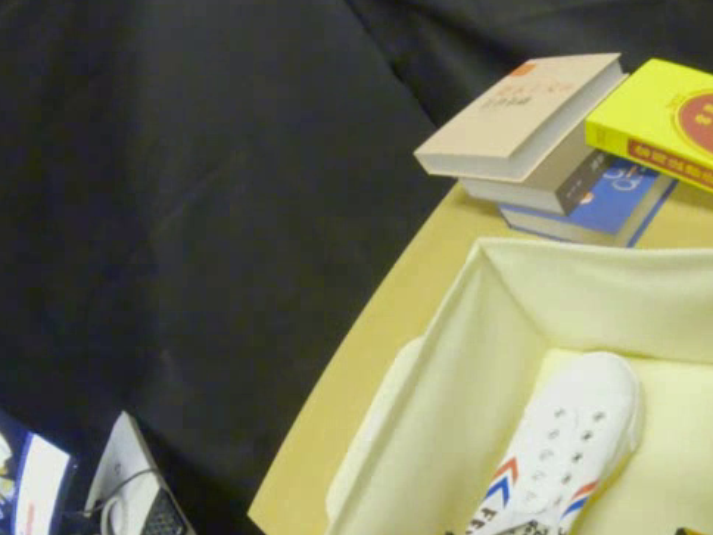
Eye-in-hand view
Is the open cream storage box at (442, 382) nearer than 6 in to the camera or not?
No
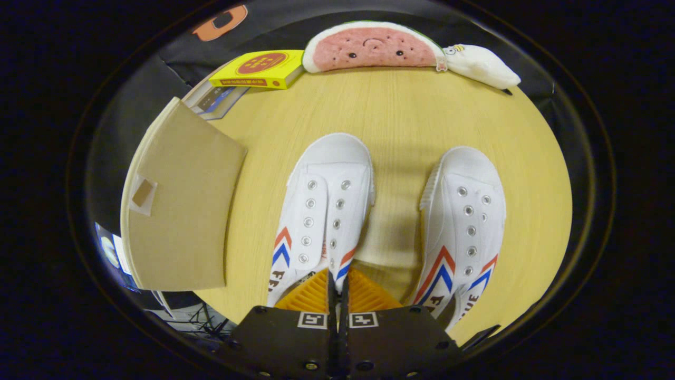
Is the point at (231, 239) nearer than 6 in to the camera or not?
No
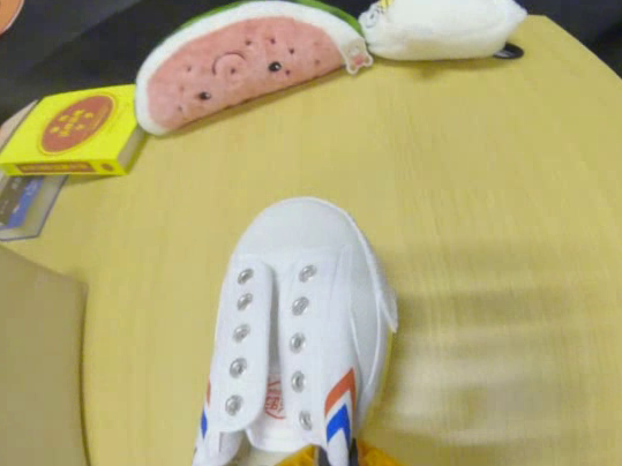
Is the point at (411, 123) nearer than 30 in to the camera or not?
Yes
